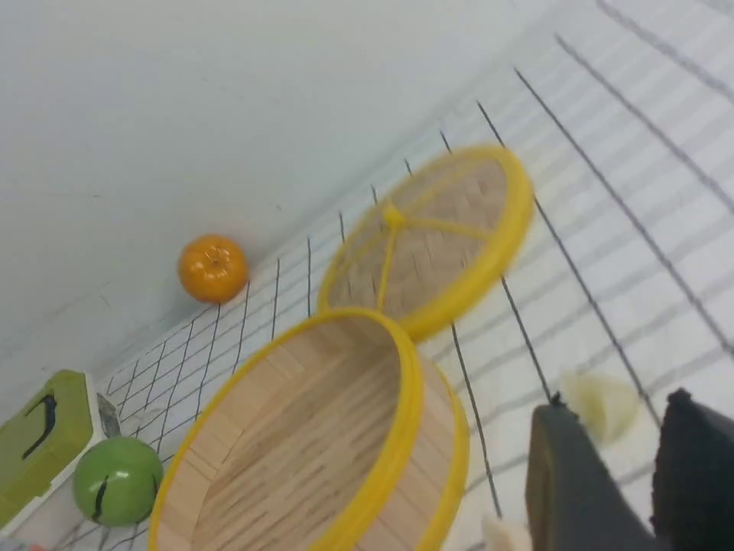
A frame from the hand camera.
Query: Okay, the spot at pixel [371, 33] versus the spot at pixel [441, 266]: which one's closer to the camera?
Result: The spot at pixel [441, 266]
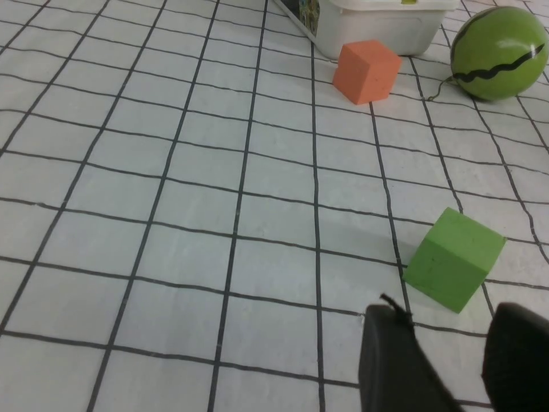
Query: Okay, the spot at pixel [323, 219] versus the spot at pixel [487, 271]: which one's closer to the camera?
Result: The spot at pixel [487, 271]
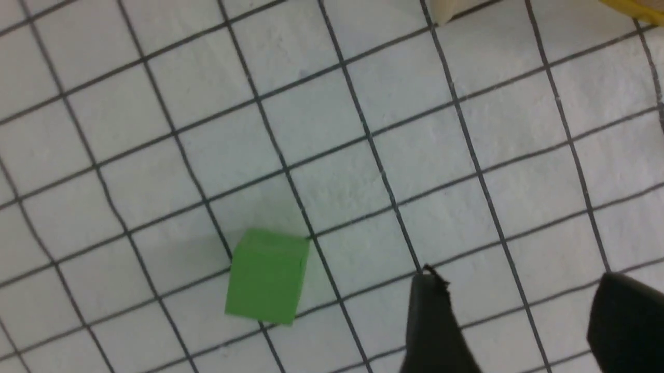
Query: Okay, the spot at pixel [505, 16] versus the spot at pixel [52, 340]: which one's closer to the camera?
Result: The spot at pixel [505, 16]
